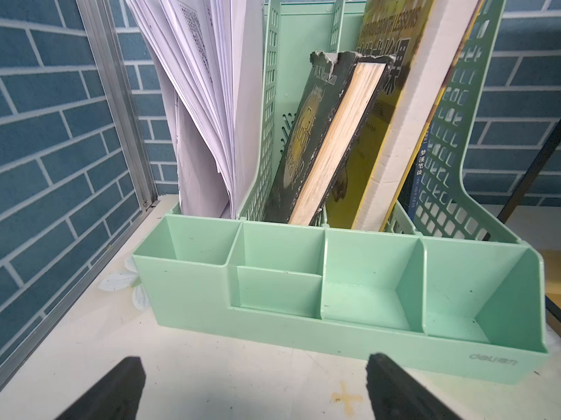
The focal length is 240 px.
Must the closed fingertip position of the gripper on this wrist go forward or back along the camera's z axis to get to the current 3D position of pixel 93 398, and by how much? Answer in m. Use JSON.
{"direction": "back", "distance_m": 0.030}

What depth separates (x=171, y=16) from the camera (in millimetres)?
178

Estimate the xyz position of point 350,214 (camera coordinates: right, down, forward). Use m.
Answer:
(0.085, 0.007, 0.306)

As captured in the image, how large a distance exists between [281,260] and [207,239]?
0.08 metres

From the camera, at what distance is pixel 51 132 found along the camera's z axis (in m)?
0.29

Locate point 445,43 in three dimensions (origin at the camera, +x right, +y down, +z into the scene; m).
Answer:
(0.127, -0.121, 0.210)

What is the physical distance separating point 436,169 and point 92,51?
1.782 ft

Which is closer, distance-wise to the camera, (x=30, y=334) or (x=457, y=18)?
(x=457, y=18)

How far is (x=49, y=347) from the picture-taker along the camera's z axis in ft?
0.66

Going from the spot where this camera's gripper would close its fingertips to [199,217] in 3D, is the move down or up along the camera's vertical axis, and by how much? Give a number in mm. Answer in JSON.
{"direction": "up", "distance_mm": 48}

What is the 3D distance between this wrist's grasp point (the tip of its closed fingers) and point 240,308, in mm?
118

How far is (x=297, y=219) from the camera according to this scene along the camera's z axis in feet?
0.86

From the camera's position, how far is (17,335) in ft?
0.80

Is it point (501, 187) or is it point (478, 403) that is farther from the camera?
point (501, 187)

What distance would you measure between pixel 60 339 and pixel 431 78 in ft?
1.37

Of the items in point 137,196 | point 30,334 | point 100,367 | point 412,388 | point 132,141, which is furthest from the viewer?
point 137,196

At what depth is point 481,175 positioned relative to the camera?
1.563ft

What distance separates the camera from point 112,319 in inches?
9.18

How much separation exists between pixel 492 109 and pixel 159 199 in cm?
61.1

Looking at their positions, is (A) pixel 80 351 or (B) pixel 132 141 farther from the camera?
(B) pixel 132 141

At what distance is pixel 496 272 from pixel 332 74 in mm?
224

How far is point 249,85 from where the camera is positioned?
0.23m

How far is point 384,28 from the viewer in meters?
0.28

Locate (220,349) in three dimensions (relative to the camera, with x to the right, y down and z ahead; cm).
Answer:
(-5.8, 12.6, 21.4)

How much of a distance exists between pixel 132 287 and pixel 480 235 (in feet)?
1.29

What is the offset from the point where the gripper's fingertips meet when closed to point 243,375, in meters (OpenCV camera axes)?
(-0.022, 0.080, 0.106)

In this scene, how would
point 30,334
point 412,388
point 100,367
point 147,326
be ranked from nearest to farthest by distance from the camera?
point 412,388, point 100,367, point 147,326, point 30,334
